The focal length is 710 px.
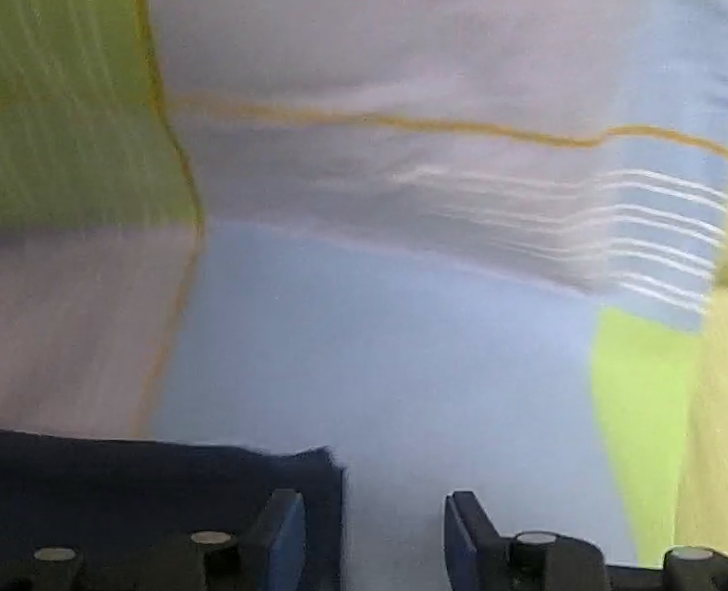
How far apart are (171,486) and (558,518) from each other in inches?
4.57

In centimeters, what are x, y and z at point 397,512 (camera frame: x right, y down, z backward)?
(1.0, 6.5, -20.8)

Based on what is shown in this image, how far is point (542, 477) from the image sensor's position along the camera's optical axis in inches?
8.48

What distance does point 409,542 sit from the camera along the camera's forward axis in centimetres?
20.1

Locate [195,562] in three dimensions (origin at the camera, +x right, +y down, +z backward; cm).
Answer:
(-2.3, 3.6, -8.9)

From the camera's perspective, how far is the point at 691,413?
0.237 meters

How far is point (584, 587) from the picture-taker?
3.20 inches

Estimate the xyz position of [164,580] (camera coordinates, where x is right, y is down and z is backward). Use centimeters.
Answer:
(-2.6, 3.6, -8.4)

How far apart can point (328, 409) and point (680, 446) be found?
0.123 meters

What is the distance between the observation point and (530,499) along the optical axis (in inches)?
8.23

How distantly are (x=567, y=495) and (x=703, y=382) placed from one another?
7.9 cm

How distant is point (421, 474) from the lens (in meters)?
0.217

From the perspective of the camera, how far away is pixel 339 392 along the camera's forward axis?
0.240 meters

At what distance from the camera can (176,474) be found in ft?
0.640

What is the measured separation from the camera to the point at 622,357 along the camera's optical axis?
25.0 cm
